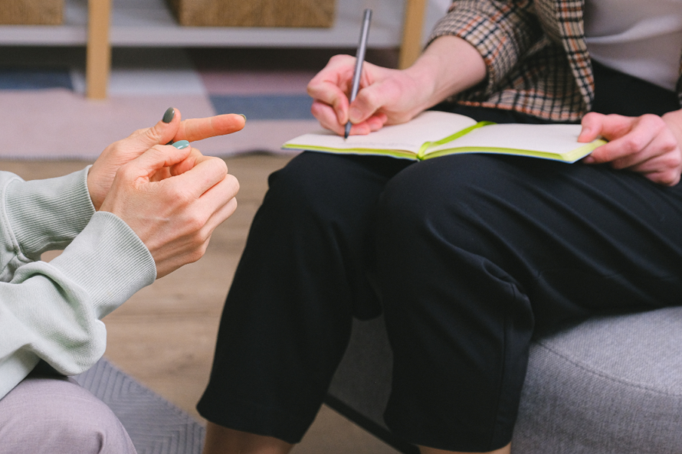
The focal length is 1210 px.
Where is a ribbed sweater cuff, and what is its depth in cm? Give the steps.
Pixel: (107, 262)
Opposite edges: (86, 226), (129, 296)
Size in the image = √((129 − 86)² + (296 − 226)²) = 82 px
Physical size ≈ 6.0 cm
Depth = focal length × physical size / size in the image = 1210 × 6.0 / 82 = 88.5 cm
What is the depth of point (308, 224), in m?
1.075
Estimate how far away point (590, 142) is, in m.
1.055
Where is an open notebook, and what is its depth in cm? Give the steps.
Pixel: (454, 138)
Opposite edges: (283, 145), (605, 141)
Size in the image = √((605 − 283)² + (145 − 141)²) = 322 px
Physical size ≈ 29.7 cm
Depth = focal length × physical size / size in the image = 1210 × 29.7 / 322 = 111.6 cm
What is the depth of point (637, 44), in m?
1.185
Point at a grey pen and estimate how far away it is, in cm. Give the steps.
Pixel: (358, 64)
Opposite edges: (345, 138), (368, 9)
Size in the image = √((368 − 345)² + (138 − 9)²) = 131 px
Physical size ≈ 12.8 cm
Depth = focal length × physical size / size in the image = 1210 × 12.8 / 131 = 118.2 cm
